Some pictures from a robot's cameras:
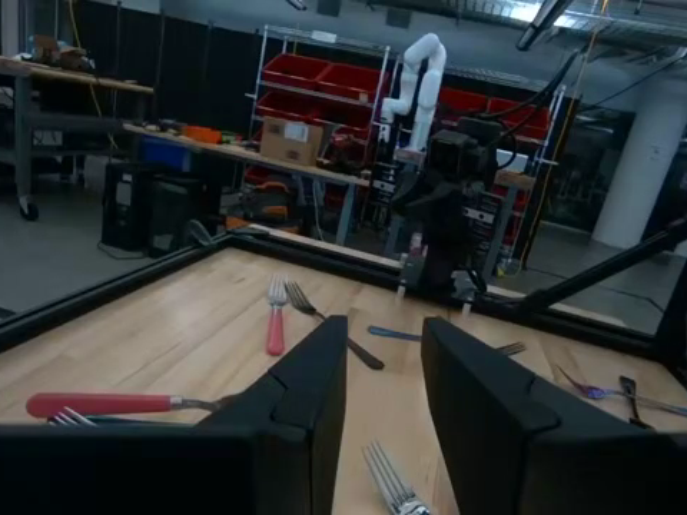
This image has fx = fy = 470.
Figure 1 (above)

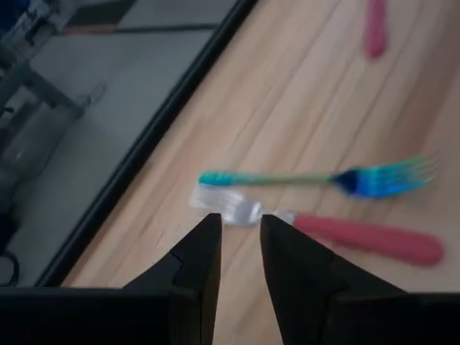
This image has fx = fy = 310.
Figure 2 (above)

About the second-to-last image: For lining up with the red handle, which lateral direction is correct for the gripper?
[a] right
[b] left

[b]

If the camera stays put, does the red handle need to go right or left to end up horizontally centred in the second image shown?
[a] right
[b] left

[b]

